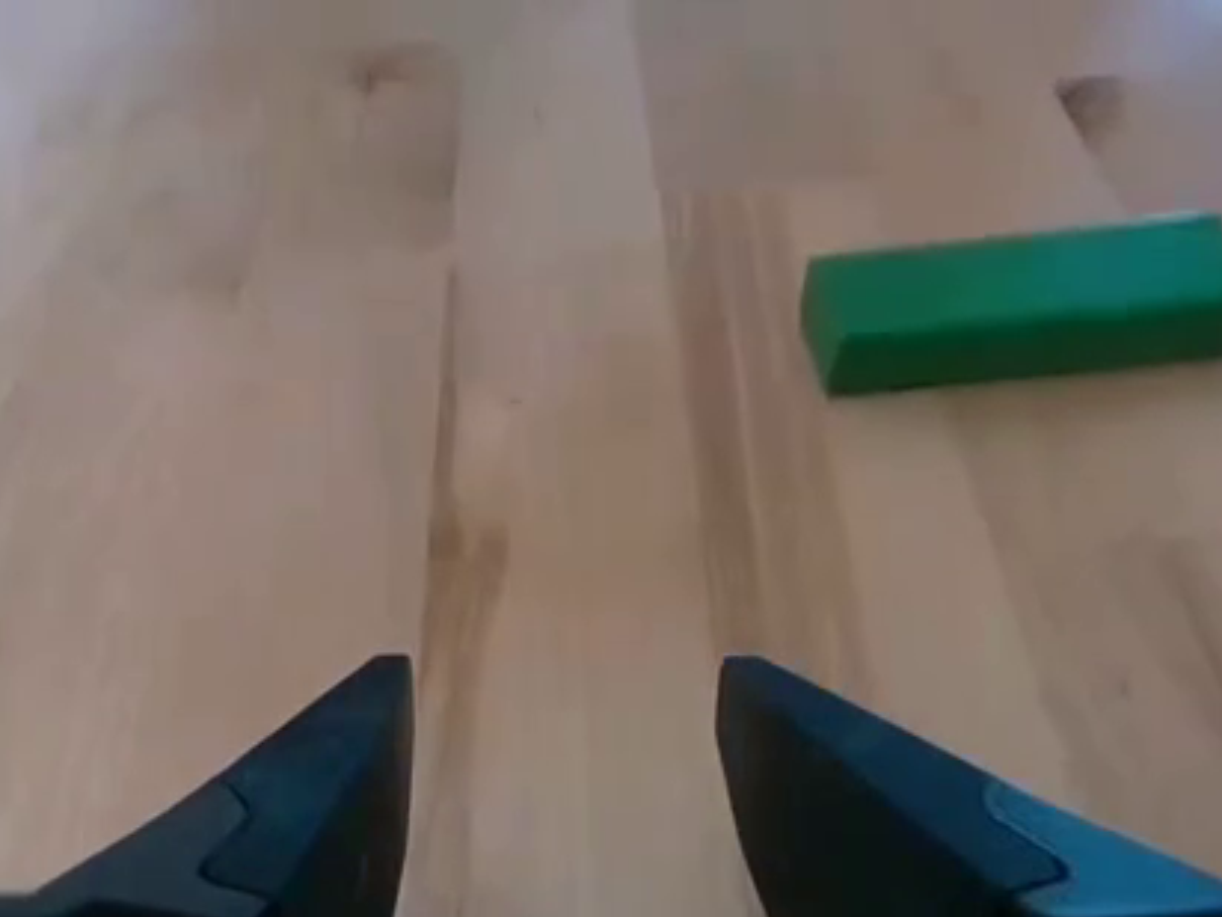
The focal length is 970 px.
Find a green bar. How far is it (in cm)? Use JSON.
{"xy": [1131, 295], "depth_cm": 16.7}
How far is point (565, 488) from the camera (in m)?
0.174
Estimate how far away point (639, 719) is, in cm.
14.7
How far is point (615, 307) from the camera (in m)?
0.200
